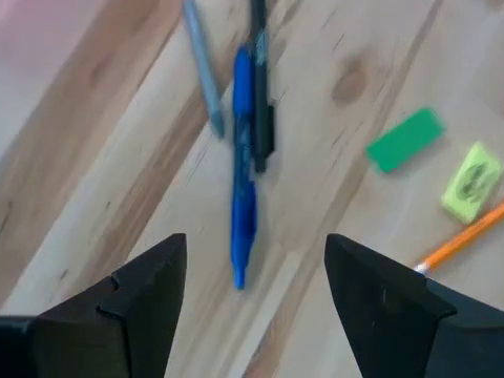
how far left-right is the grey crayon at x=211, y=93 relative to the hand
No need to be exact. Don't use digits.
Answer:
two centimetres to the left
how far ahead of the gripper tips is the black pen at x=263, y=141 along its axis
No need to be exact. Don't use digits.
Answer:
ten centimetres
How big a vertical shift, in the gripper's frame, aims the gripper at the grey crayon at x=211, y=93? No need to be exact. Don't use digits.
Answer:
four centimetres up
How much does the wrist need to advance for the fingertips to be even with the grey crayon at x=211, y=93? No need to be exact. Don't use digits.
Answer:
eleven centimetres
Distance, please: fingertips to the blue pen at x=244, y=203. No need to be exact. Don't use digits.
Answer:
eight centimetres
